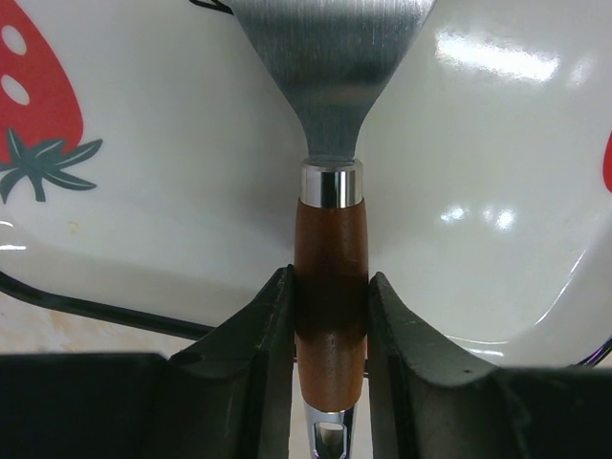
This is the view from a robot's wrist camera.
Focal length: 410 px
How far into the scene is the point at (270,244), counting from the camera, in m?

0.162 m.

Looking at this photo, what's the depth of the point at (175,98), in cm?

13.6 cm.

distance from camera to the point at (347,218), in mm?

123 mm.

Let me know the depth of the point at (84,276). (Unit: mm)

180 mm.

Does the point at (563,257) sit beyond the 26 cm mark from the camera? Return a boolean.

False

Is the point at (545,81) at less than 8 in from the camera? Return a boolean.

True

